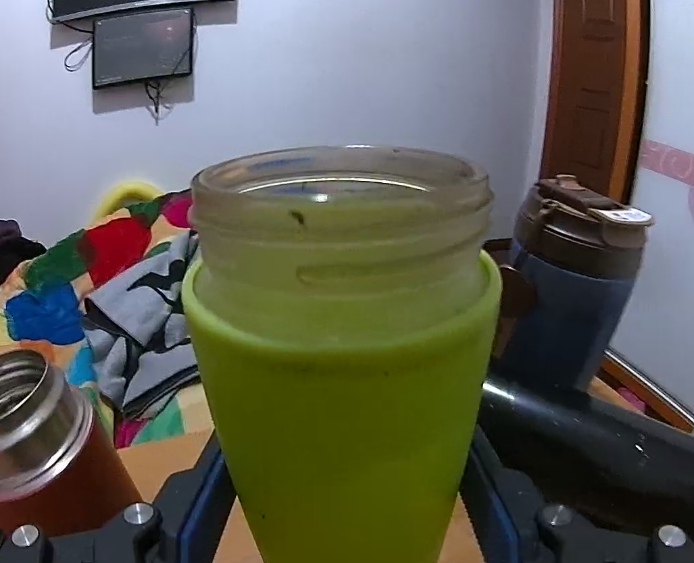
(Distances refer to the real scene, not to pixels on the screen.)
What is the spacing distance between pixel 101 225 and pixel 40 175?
1.075 meters

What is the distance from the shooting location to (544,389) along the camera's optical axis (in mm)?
202

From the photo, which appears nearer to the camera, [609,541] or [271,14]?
[609,541]

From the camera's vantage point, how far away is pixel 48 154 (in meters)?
1.327

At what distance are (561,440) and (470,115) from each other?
2.214m

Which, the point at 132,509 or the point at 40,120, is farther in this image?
the point at 40,120

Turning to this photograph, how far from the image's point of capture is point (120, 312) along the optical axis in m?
0.547

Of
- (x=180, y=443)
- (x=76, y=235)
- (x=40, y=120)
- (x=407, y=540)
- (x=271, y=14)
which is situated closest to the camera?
(x=407, y=540)

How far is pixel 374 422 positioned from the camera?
0.210 feet

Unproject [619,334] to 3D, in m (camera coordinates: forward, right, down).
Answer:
(1.299, 1.014, 0.169)

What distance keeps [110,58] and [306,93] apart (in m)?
0.857

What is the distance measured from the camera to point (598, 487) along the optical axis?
15.9 centimetres

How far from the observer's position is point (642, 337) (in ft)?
3.937

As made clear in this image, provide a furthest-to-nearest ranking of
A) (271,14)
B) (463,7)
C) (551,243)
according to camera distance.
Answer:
(463,7), (271,14), (551,243)

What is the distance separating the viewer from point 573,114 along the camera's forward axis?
78.37 inches

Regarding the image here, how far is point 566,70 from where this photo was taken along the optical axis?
194.9cm

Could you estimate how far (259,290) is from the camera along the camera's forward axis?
0.060 m

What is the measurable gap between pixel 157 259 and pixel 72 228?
48.38 inches

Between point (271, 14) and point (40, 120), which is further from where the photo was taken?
point (271, 14)

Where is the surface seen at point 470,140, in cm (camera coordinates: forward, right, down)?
(213.9, 67.4, -79.1)

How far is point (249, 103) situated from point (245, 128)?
0.112 m

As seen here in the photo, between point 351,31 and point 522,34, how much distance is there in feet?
3.633

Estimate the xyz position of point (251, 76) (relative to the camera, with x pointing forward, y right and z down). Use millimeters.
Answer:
(1576, -400, -877)
